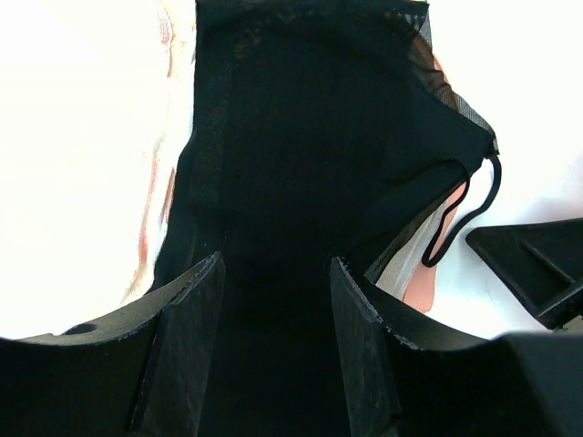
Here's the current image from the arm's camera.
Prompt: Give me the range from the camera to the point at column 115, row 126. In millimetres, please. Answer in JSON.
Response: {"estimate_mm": 197}

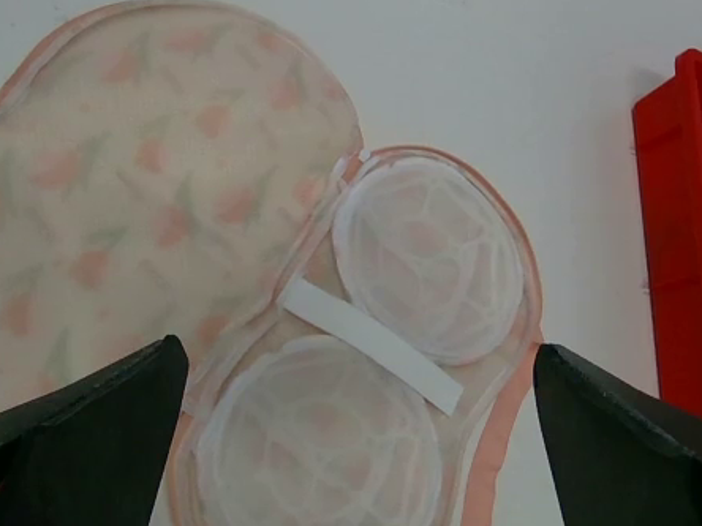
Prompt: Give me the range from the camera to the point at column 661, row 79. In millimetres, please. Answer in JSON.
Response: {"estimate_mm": 652}

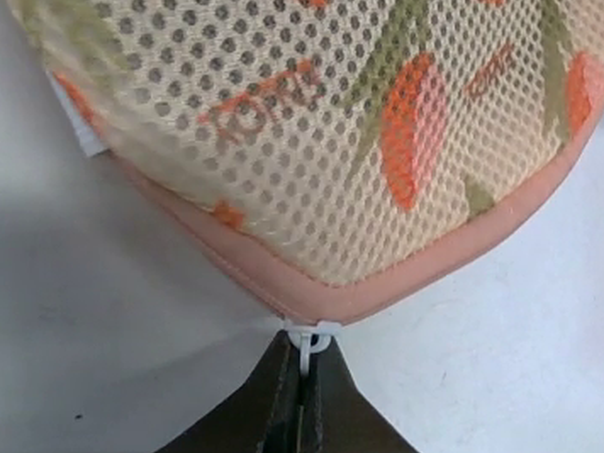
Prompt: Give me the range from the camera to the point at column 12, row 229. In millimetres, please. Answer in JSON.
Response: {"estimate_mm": 133}

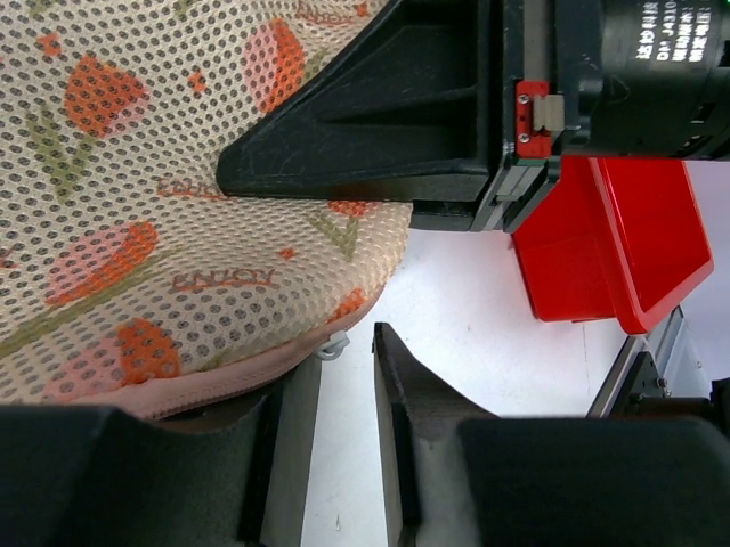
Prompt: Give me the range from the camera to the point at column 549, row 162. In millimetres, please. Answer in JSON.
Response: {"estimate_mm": 109}

